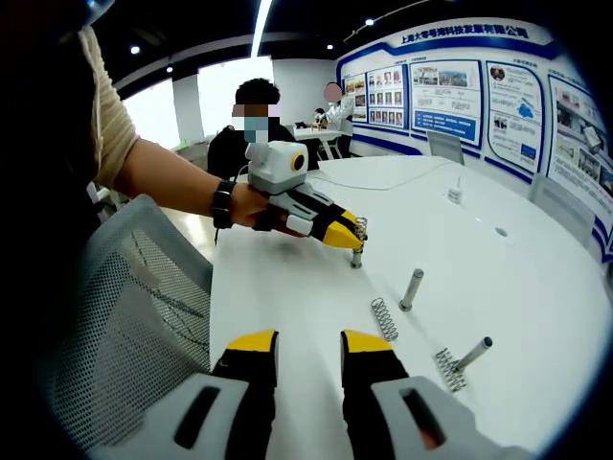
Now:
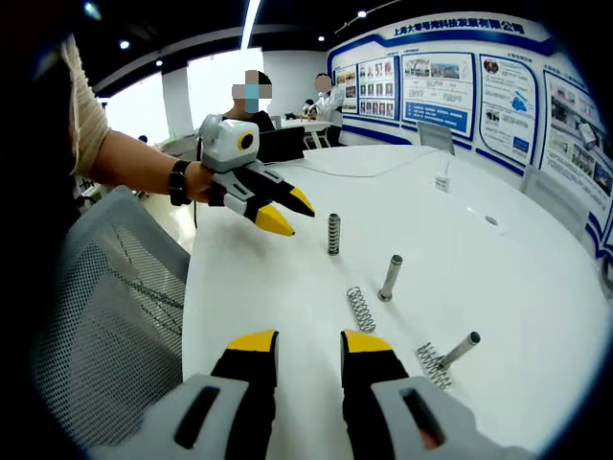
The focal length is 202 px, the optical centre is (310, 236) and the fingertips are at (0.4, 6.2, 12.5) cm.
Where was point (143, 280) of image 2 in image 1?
[164, 289]
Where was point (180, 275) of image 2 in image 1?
[203, 285]
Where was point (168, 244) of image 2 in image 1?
[191, 254]
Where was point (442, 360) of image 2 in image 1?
[457, 364]
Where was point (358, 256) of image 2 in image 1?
[380, 268]
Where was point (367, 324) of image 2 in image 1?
[391, 332]
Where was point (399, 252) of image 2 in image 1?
[420, 266]
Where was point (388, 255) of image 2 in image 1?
[410, 268]
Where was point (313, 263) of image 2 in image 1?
[338, 275]
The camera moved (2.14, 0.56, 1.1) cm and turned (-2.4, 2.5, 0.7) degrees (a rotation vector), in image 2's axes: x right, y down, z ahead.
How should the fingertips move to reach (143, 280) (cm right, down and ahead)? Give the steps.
Match in image 1: (164, 289)
Lens distortion: too large to triangulate
Estimated depth ≈ 19.8 cm
Right of the camera ≈ -22.4 cm
Down from the camera ≈ 5.8 cm
From the fingertips = (right, down, depth) - fingertips = (-22.4, 5.8, 19.8) - (0.4, 6.2, 12.5) = (-22.8, -0.4, 7.3) cm
Between the fingers? no
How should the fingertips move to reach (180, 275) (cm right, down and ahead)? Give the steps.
Match in image 1: (203, 285)
Lens distortion: too large to triangulate
Estimated depth ≈ 27.1 cm
Right of the camera ≈ -20.7 cm
Down from the camera ≈ 6.2 cm
From the fingertips = (right, down, depth) - fingertips = (-20.7, 6.2, 27.1) - (0.4, 6.2, 12.5) = (-21.1, 0.0, 14.6) cm
Between the fingers? no
